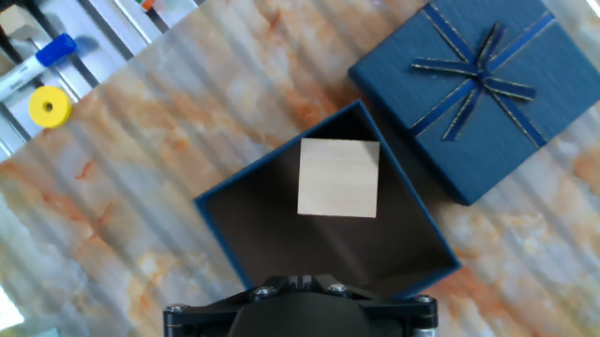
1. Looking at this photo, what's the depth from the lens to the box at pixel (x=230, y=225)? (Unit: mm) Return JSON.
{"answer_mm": 379}
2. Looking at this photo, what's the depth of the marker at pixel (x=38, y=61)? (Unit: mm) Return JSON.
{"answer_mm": 364}
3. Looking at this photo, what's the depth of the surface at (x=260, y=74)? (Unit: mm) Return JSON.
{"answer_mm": 374}
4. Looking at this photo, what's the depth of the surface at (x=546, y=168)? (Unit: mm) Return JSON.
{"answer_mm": 376}
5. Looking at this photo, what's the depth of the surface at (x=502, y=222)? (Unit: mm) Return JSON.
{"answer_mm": 378}
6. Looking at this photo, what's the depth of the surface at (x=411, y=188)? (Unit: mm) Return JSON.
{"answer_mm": 311}
